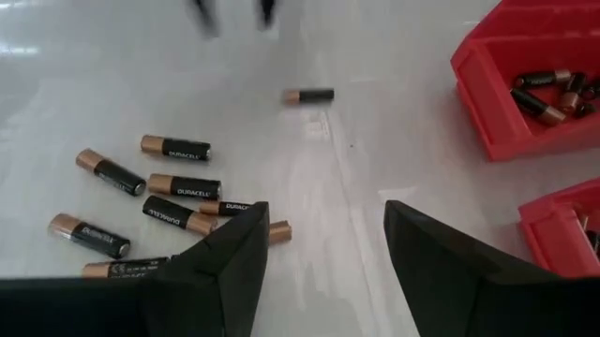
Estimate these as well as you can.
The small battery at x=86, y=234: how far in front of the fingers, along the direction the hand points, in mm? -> ~66 millimetres
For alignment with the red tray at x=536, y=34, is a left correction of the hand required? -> no
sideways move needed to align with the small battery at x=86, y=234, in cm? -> left by 14.4 centimetres
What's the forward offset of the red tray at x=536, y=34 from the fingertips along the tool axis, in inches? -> ~6.5 inches
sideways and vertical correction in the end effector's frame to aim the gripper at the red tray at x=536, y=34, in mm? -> right by 177 millimetres / up by 70 millimetres
